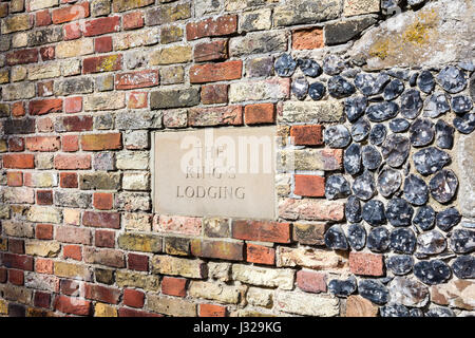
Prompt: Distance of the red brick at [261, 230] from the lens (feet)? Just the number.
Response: 6.8

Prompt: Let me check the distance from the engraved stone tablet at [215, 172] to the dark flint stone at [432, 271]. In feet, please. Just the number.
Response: 2.8

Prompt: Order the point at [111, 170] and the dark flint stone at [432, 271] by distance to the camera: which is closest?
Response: dark flint stone at [432, 271]

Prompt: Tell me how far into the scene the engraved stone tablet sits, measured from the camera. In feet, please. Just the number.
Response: 7.1

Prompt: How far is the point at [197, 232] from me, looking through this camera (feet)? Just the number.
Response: 7.2

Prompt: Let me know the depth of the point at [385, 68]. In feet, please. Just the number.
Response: 6.4

